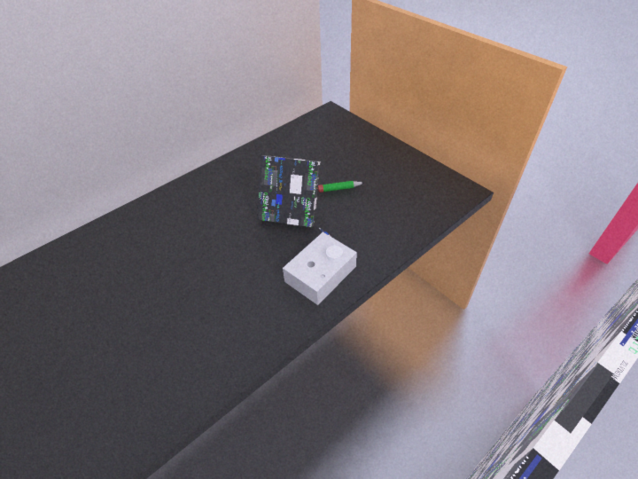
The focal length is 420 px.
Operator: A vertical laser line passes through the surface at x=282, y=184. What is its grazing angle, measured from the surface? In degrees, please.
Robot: 34
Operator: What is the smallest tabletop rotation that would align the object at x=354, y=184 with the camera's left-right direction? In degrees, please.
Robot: 9
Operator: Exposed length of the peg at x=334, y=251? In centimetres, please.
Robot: 1.2
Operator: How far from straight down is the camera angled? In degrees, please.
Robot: 42
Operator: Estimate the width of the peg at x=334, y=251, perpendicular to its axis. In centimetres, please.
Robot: 3.5
